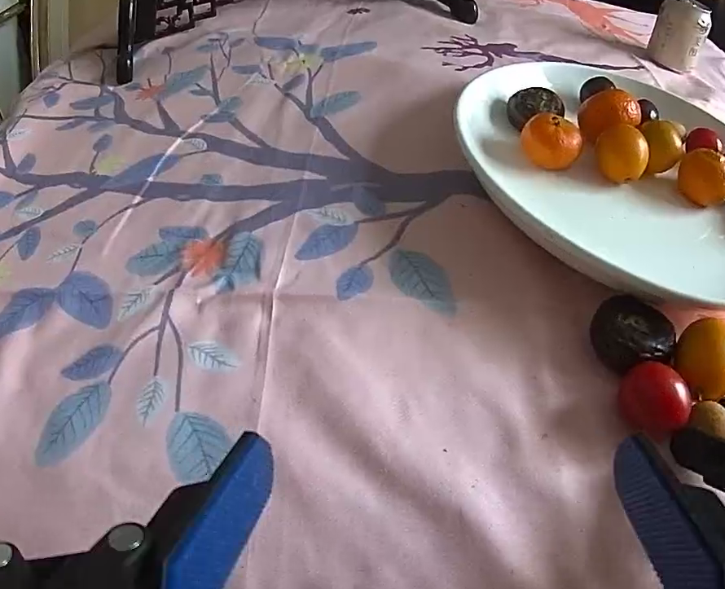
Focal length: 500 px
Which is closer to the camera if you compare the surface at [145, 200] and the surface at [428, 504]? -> Looking at the surface at [145, 200] and the surface at [428, 504], the camera sits closer to the surface at [428, 504].
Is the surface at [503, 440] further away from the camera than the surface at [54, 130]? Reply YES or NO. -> NO.
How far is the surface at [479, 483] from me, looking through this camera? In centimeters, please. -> The distance between the lens and the surface at [479, 483] is 17.2cm.
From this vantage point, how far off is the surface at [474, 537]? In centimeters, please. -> From the viewpoint of this photo, the surface at [474, 537] is 15.8cm away.
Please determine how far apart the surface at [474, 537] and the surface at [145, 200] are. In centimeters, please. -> The surface at [474, 537] and the surface at [145, 200] sit about 25.3cm from each other.
